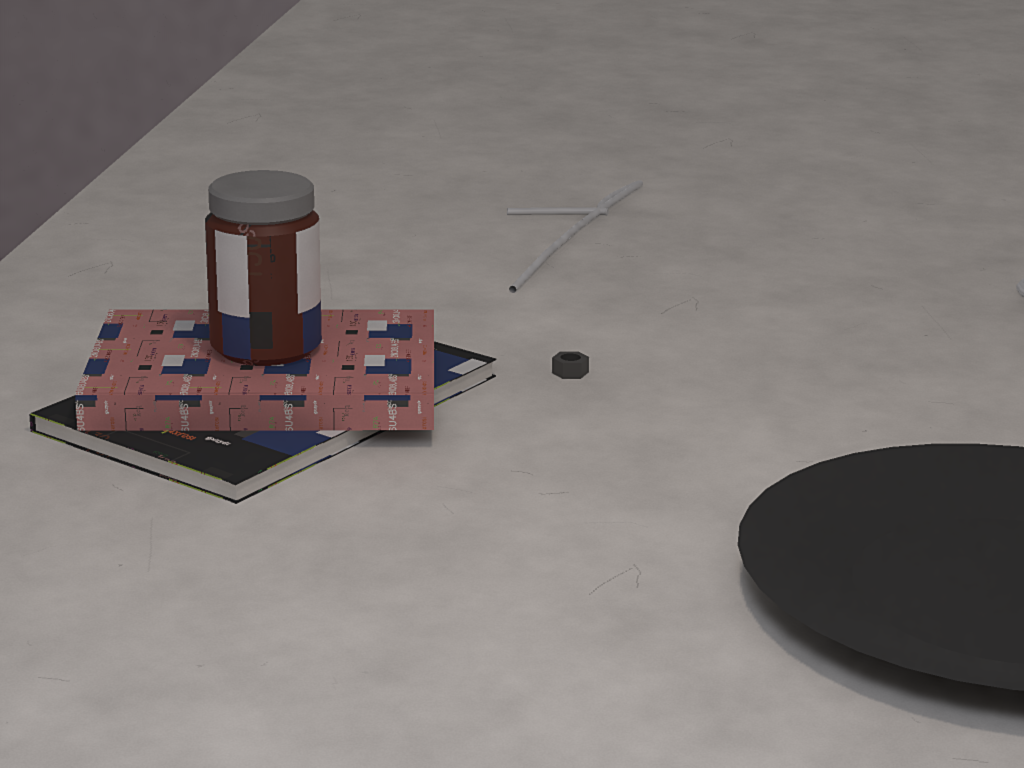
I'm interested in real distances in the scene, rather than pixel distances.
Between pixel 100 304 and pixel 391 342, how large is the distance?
0.813ft

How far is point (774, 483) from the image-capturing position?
1.162 m

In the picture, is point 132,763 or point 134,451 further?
point 134,451

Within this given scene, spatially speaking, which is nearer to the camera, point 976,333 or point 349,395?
point 349,395

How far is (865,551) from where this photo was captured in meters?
1.079

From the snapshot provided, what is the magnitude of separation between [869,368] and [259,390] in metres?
0.376

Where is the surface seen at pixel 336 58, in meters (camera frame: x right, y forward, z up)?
(-0.163, 2.035, 0.302)

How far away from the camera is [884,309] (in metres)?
1.417

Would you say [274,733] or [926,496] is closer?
[274,733]

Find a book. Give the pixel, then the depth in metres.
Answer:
(223,393), 1.182 metres

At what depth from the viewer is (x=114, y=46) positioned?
11.954ft

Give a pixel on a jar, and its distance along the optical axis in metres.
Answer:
(263, 267), 1.191 metres

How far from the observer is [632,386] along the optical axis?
4.224 feet

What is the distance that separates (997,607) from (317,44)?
1216mm

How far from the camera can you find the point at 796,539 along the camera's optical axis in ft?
3.508

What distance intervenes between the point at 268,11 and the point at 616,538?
8.788ft

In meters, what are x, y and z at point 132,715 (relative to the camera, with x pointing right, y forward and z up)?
(-0.161, 0.932, -0.141)

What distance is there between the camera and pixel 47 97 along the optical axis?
366.6 cm

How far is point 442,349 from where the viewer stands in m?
1.307
